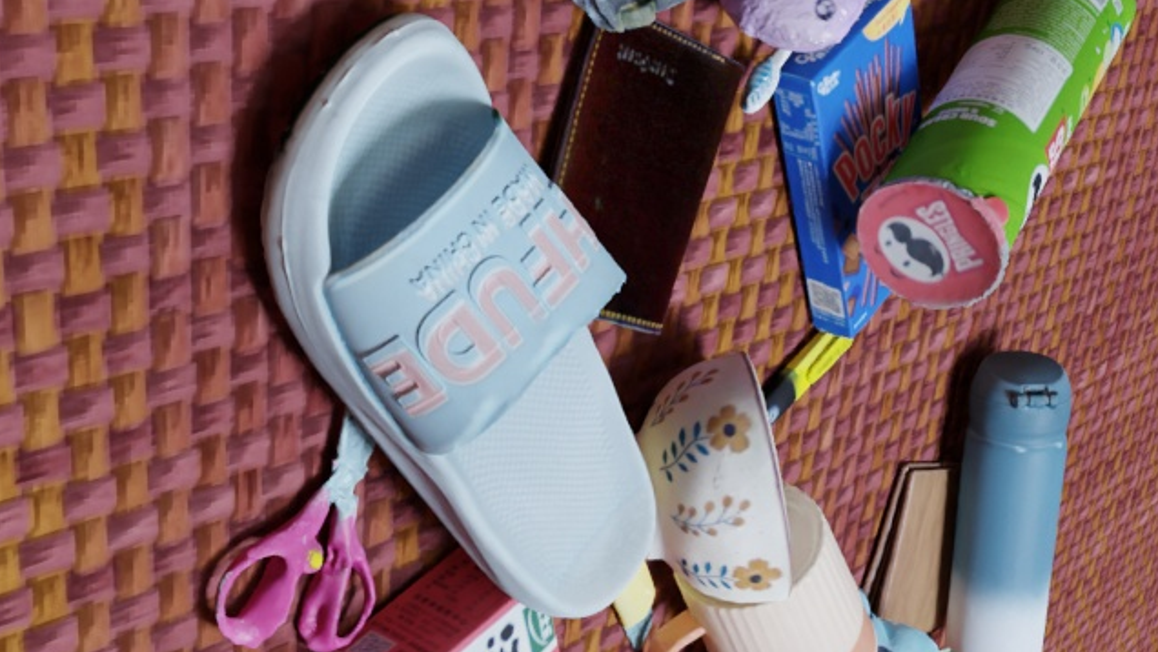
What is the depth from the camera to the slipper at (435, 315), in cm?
59.3
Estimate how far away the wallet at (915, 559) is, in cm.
104.3
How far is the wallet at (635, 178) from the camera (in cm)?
68.2
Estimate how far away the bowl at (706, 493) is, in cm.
74.7
